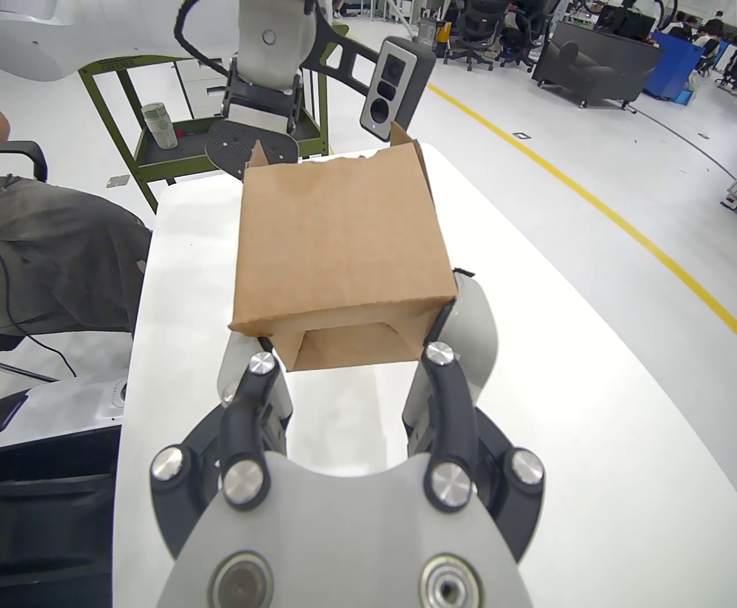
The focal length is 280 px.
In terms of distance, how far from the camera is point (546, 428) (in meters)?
0.277

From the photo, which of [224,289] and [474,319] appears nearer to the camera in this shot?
[474,319]

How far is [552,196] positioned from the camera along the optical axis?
1.679m

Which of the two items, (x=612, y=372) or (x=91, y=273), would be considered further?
(x=91, y=273)

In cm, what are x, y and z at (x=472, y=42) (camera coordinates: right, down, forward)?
(150.5, -319.9, 327.2)

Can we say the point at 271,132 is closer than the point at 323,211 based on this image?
No

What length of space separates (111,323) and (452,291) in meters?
0.739

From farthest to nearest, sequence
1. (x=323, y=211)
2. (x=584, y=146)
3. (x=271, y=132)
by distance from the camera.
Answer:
1. (x=584, y=146)
2. (x=271, y=132)
3. (x=323, y=211)

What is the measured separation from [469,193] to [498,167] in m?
1.714

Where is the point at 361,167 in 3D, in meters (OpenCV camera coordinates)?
(0.003, -0.054, 0.118)

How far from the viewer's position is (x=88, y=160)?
1790 millimetres

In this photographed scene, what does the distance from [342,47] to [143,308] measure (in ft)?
1.304

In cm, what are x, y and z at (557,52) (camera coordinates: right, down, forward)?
(223.2, -263.5, 271.3)

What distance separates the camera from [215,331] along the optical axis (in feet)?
1.162

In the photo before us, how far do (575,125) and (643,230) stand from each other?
1553mm

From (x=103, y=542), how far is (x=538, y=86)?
15.754ft

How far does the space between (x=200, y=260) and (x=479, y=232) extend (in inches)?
17.91

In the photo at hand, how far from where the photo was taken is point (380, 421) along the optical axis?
287 mm

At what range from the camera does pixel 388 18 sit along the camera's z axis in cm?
437.5

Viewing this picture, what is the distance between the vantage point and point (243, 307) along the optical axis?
9.0 centimetres

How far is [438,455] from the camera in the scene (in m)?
0.061

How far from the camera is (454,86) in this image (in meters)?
2.914

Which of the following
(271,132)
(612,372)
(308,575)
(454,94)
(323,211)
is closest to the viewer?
(308,575)
